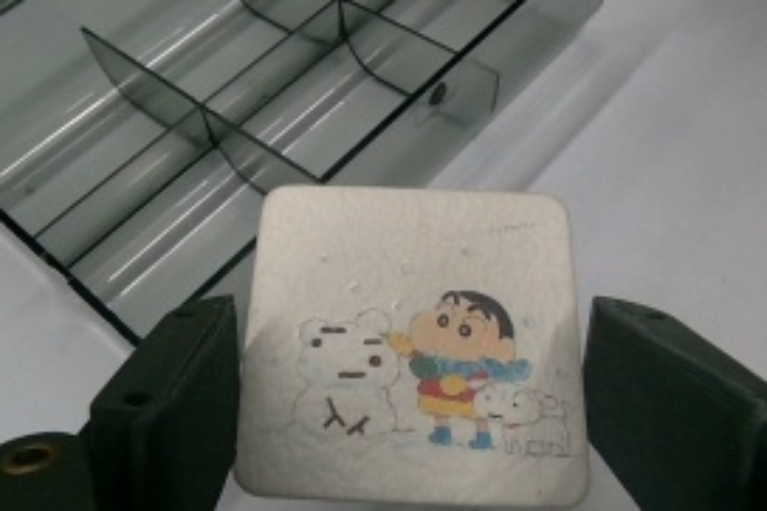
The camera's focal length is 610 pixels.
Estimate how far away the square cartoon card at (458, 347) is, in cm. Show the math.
True size ≈ 5.2 cm
Opposite edges: (247, 340), (580, 352)
Size in the image = sqrt((580 - 247)^2 + (352 - 340)^2) = 333 px
Depth = focal length * true size / size in the image = 610 * 5.2 / 333 = 9.5 cm
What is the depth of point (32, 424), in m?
0.161
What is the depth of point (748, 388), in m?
0.068
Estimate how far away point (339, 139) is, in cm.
19.8
